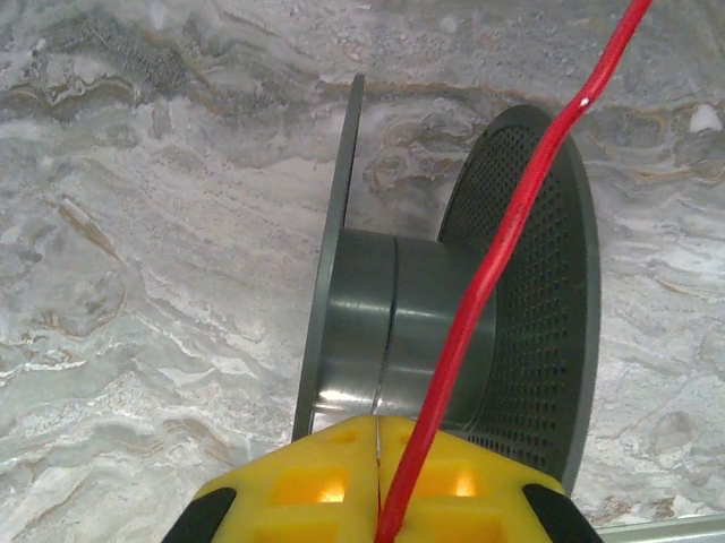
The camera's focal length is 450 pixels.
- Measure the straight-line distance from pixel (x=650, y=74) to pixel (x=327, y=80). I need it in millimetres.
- 207 millimetres
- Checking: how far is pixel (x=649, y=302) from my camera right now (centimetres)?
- 30.7 centimetres
